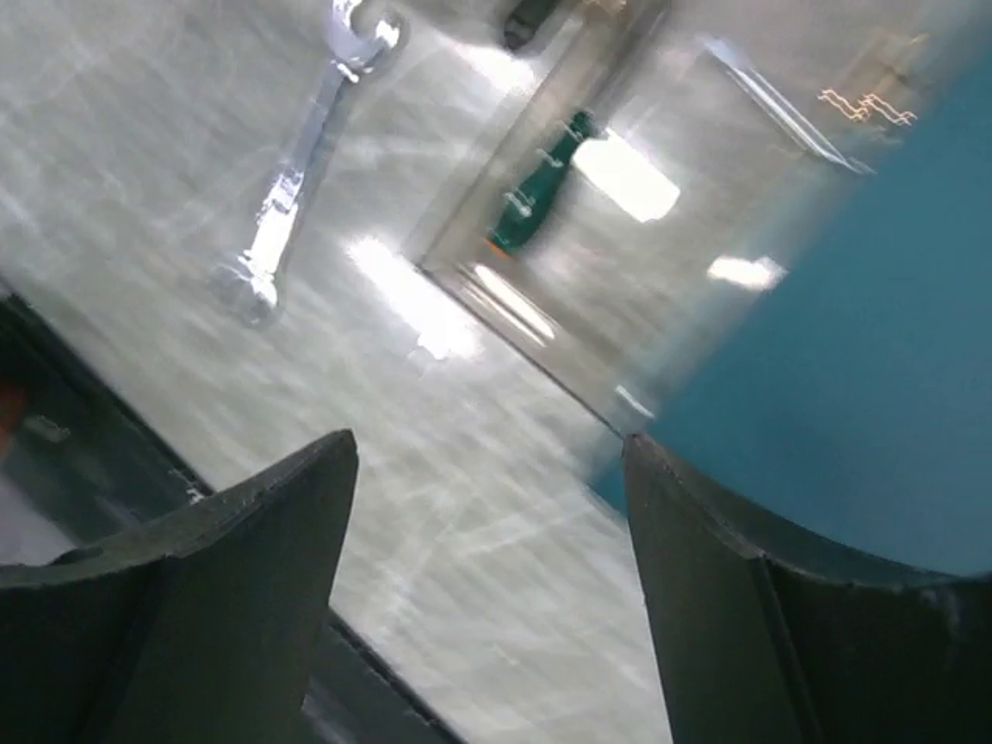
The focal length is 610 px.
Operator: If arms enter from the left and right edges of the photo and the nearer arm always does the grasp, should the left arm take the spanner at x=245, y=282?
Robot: yes
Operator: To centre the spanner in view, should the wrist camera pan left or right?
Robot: left
